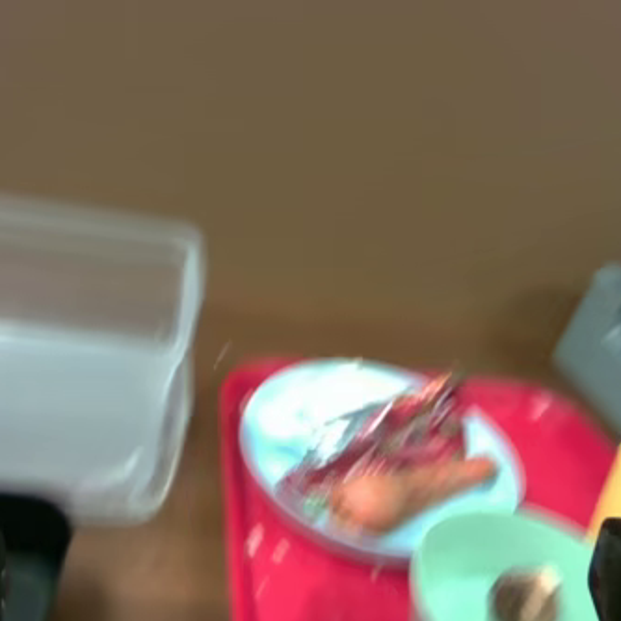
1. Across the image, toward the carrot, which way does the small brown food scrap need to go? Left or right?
left
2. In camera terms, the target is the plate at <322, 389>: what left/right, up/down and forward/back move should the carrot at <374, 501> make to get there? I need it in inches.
left by 1.0 in, then up by 2.0 in, then forward by 4.3 in
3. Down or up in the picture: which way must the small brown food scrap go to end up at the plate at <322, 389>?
up
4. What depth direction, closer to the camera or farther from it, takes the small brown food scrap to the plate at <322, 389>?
farther
